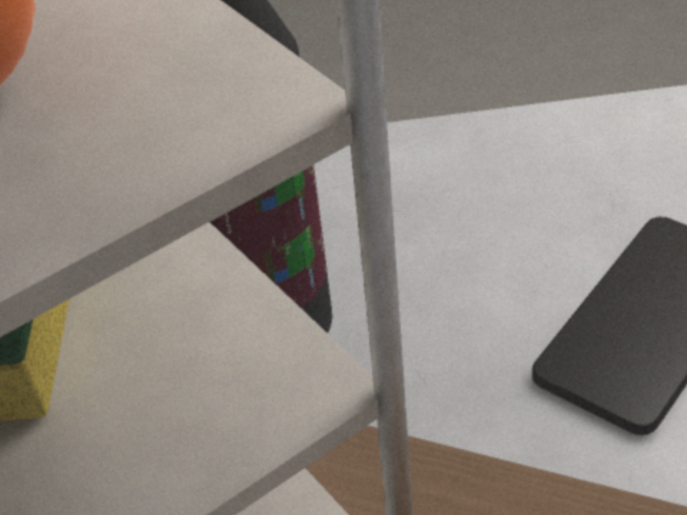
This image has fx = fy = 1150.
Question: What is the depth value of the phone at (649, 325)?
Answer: I'd say 64.4 centimetres.

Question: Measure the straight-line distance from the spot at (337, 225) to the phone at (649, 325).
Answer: About 20.6 centimetres.

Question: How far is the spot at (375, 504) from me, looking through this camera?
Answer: Roughly 58.4 centimetres from the viewpoint.

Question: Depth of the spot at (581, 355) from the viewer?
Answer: Looks like 63.2 centimetres.

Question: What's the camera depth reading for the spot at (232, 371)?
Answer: Looks like 45.9 centimetres.

